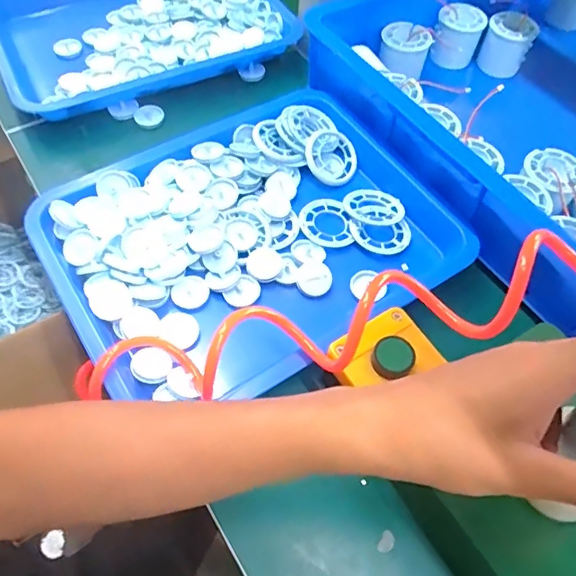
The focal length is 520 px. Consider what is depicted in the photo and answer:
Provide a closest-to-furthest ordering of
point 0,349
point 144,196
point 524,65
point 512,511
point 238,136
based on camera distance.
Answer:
point 512,511, point 144,196, point 238,136, point 524,65, point 0,349

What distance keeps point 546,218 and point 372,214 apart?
0.491 ft

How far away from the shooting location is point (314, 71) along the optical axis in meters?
0.57

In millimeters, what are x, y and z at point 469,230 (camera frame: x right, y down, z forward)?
(163, -52, 465)

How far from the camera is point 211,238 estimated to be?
45.2 centimetres

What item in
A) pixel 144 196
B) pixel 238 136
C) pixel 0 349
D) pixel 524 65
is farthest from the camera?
pixel 0 349

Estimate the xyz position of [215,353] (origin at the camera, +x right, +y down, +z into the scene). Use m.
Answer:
(-0.049, 0.044, 0.347)

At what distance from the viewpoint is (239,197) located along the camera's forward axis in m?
0.48

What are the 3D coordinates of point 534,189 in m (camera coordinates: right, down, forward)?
(0.218, -0.087, 0.458)

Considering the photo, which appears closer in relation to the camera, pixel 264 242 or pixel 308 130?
pixel 264 242

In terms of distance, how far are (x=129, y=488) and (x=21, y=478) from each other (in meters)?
0.06

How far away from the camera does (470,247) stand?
17.86 inches

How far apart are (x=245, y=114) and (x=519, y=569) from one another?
0.45 m

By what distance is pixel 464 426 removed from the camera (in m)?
0.24

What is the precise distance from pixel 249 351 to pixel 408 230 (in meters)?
0.19

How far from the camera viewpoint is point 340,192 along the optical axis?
518mm

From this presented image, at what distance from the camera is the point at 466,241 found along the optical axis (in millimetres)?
459

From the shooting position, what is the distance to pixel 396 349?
35.7 centimetres

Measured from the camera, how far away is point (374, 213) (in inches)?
19.37

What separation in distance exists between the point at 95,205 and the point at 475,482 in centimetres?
38.0

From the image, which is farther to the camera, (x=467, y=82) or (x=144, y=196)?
(x=467, y=82)

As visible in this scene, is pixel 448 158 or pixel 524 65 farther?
pixel 524 65

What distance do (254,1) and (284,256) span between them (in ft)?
1.26
